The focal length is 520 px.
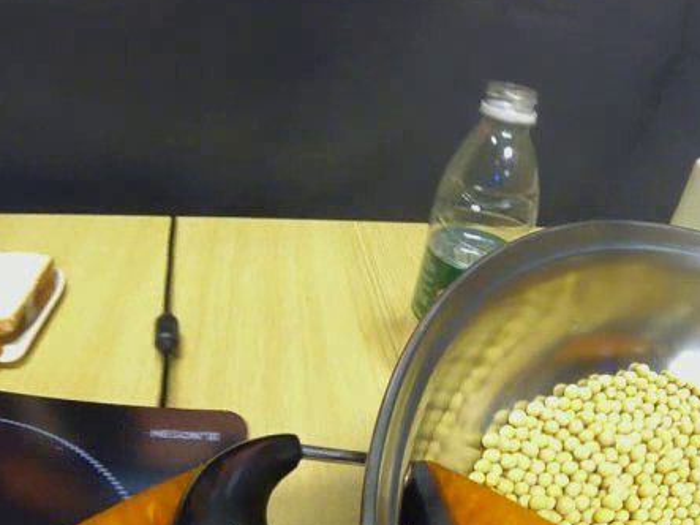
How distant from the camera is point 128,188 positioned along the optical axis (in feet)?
1.921

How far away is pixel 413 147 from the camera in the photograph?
1.966ft

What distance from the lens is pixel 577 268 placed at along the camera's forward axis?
0.636 ft

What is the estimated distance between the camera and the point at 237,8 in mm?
469

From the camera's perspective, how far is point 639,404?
0.201 m

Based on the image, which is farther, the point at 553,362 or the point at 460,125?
the point at 460,125

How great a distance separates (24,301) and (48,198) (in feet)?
1.045

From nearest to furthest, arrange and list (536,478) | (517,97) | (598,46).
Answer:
(536,478), (517,97), (598,46)

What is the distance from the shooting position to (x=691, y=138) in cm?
63.5

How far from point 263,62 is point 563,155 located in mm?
415

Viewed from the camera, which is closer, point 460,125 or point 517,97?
point 517,97

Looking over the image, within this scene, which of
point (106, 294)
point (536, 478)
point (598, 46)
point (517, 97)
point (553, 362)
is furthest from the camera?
point (598, 46)

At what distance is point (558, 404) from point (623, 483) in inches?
2.05

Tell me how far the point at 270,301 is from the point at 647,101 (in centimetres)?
59.4

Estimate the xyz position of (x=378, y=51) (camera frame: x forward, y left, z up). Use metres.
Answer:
(0.522, -0.036, 0.267)

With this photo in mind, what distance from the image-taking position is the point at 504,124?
0.867ft

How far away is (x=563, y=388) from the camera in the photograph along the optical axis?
21.1 cm

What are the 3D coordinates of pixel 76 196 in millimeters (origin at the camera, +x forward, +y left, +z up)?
(580, 352, 96)

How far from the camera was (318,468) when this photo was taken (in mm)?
286

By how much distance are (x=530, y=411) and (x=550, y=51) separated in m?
0.526

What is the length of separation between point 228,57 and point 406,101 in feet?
0.700

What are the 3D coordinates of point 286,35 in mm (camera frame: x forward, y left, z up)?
(497, 64, 280)
